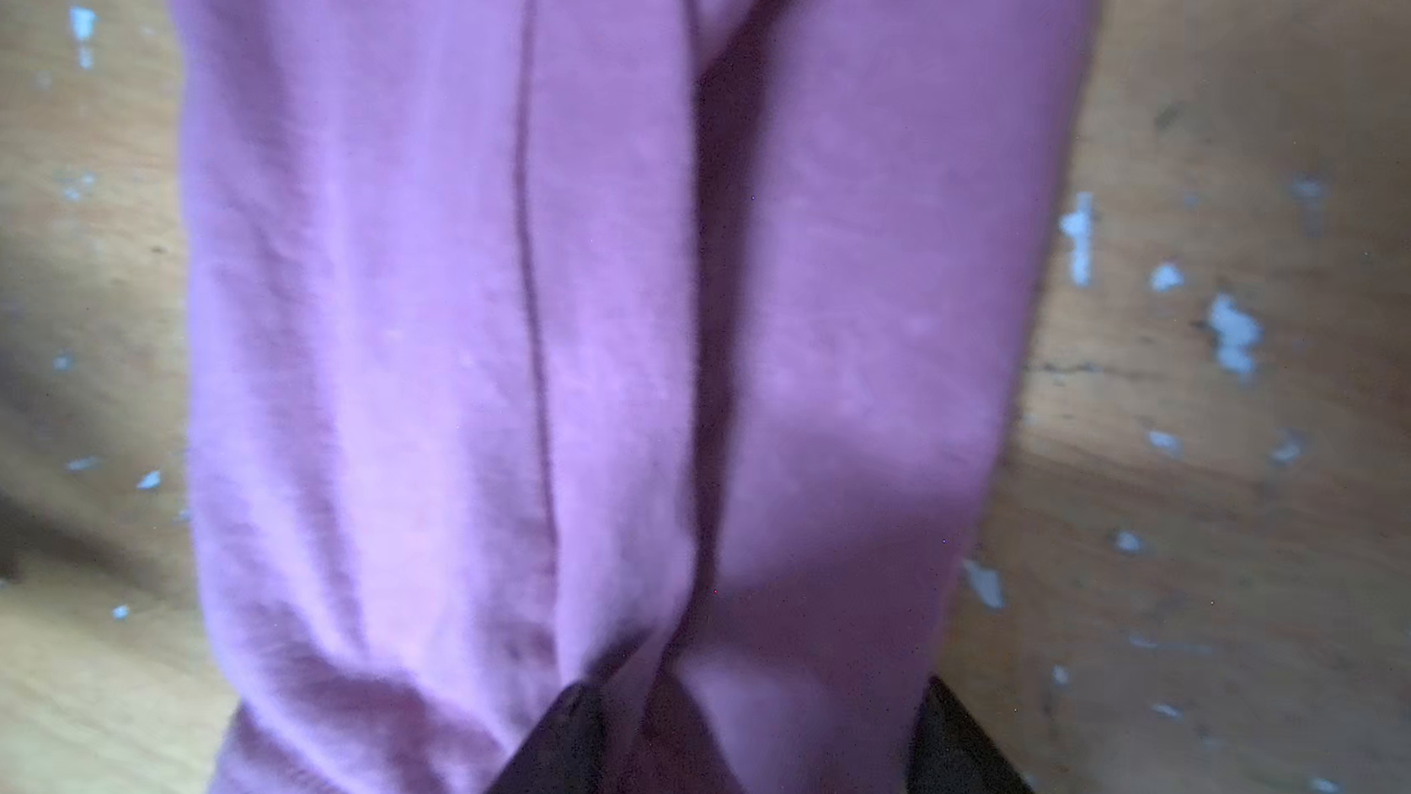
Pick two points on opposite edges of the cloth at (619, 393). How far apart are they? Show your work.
Real size ≈ 14.7 cm
Edge pixels: (191, 393), (1011, 393)
Size in pixels = 1011 - 191 = 820 px
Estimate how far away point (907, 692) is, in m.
0.089
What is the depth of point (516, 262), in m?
0.085
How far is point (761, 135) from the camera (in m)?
0.085
